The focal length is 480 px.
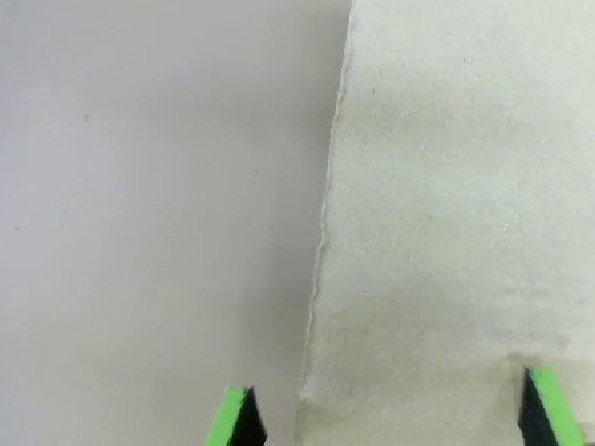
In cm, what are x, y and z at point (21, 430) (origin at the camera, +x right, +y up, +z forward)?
(-22.5, -16.1, 31.7)

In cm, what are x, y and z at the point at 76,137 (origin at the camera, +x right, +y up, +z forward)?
(-14.3, 5.5, 28.6)

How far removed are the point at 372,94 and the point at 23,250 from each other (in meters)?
0.275

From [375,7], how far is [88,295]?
248 mm

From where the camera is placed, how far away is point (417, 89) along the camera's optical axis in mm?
135

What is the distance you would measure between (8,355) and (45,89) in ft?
0.638

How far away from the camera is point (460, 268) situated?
0.134 metres

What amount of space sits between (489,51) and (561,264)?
68 millimetres

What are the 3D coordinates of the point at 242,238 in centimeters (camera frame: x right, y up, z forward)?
(-3.1, -0.8, 26.7)

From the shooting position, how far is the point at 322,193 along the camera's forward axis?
0.842 ft

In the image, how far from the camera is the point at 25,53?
29.2cm

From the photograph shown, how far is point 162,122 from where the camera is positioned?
0.895ft

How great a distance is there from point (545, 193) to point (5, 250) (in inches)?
13.17

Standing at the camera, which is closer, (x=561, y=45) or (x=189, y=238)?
(x=561, y=45)

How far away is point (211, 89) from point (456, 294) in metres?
0.189

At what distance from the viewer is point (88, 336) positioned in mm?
294

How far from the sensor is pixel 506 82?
5.08 inches

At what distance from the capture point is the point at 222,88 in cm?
26.4

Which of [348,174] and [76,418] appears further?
[76,418]

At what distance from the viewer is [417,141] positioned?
0.135 m

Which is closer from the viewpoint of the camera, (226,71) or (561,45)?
(561,45)
